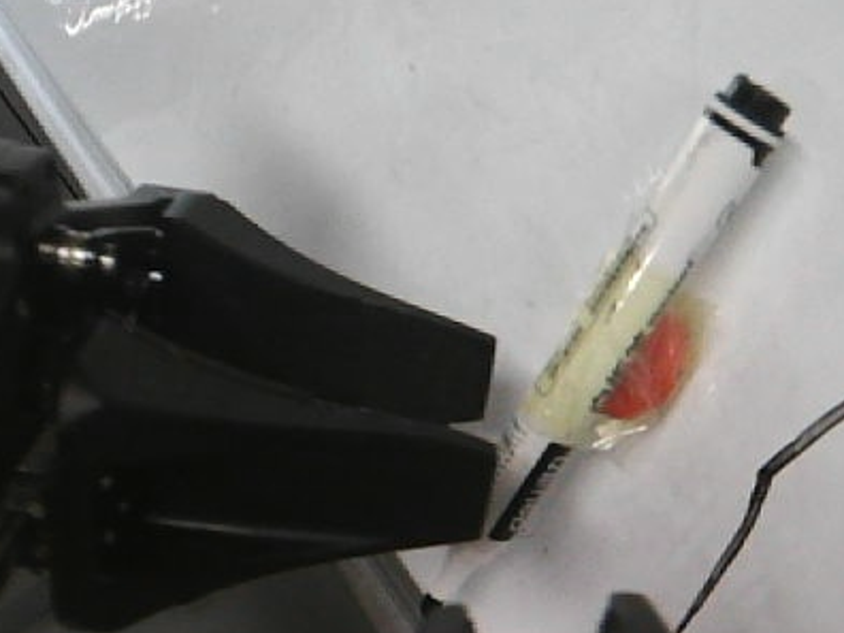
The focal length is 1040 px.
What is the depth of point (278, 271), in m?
0.187
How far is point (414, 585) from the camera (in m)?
0.283
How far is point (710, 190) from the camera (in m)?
0.207
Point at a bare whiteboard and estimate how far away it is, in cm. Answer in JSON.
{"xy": [442, 96], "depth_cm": 28.5}
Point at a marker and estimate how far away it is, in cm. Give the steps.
Position in the image: (623, 359)
Endpoints: (512, 538), (780, 100)
Span in the image = √((780 − 512)² + (538 − 100)²) = 513 px
Physical span ≈ 10.9 cm
Depth = focal length × physical span ÷ span in the image = 1040 × 10.9 ÷ 513 = 22.1 cm
